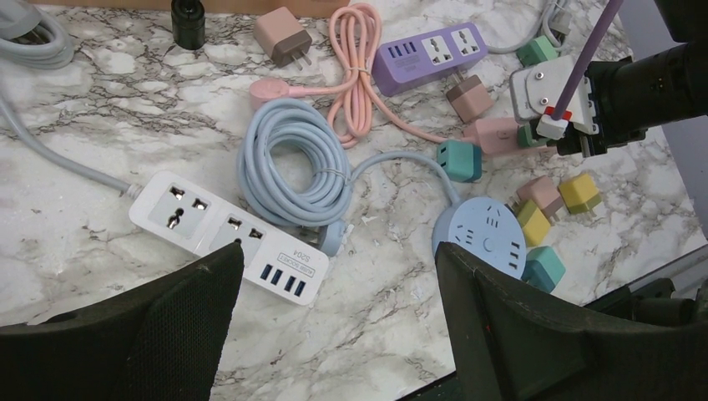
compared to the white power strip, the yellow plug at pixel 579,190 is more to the right in this shot.
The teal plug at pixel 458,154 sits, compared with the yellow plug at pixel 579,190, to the left in the photo.
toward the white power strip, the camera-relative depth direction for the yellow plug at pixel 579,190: closer
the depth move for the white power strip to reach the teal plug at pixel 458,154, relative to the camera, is farther
